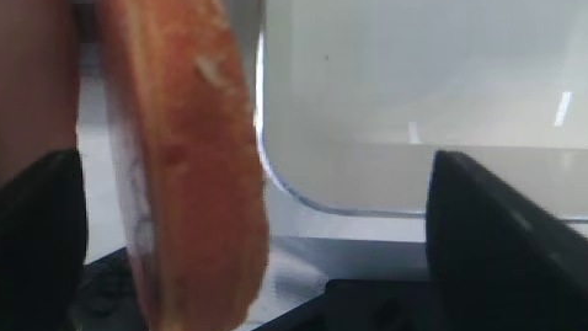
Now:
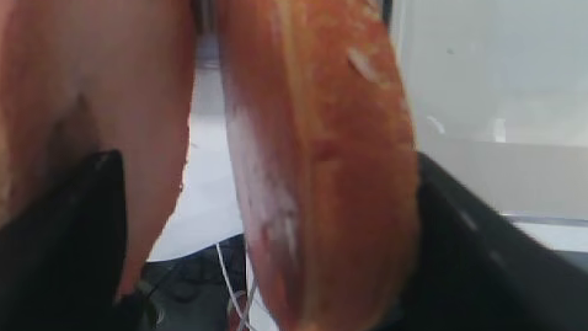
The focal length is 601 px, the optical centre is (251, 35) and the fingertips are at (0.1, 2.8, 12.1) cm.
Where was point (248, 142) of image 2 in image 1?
[122, 149]
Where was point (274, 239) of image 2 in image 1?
[141, 244]
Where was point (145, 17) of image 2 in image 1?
[25, 27]
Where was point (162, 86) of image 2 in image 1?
[47, 96]
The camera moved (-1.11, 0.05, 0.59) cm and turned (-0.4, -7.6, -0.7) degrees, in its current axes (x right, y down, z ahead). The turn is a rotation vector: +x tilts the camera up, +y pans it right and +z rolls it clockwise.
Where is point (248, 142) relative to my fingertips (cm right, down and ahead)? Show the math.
Same point in image 1: (122, 149)
Lens distortion: small
With the camera's turn undone = (122, 149) rotated by (0.4, 7.6, 0.7) degrees = (202, 141)
Disparity in x = 202 − 248 = -46 px
Pixels from centre = 202 − 251 = -49 px
Depth = (focal length × move right − pixels from centre × move ahead) / disparity = (601 × (-1.11) − (-49) × 0.59) / (-46) = (-667.11 − (-28.91)) / (-46) = -638.2 / (-46) = 13.9 cm
Right of the camera = (x − centre x) × depth / focal length = (248 − 251) × 13.9 / 601 = -0.1 cm
Down from the camera = (y − centre y) × depth / focal length = (142 − 35) × 13.9 / 601 = 2.5 cm
From the fingertips = (right, down, depth) − fingertips = (-0.1, 2.5, 13.9) − (0.1, 2.8, 12.1) = (-0.2, -0.3, 1.8) cm
Between the fingers? no
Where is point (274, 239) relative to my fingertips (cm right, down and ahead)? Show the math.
Same point in image 1: (141, 244)
Lens distortion: small
With the camera's turn undone = (141, 244) rotated by (0.4, 7.6, 0.7) degrees = (220, 235)
Disparity in x = 220 − 274 = -54 px
Pixels from centre = 220 − 251 = -31 px
Depth = (focal length × move right − pixels from centre × move ahead) / disparity = (601 × (-1.11) − (-31) × 0.59) / (-54) = (-667.11 − (-18.29)) / (-54) = -648.82 / (-54) = 12.0 cm
Right of the camera = (x − centre x) × depth / focal length = (274 − 251) × 12.0 / 601 = 0.5 cm
Down from the camera = (y − centre y) × depth / focal length = (239 − 35) × 12.0 / 601 = 4.1 cm
From the fingertips = (right, down, depth) − fingertips = (0.5, 4.1, 12.0) − (0.1, 2.8, 12.1) = (0.4, 1.3, -0.1) cm
Between the fingers? maybe
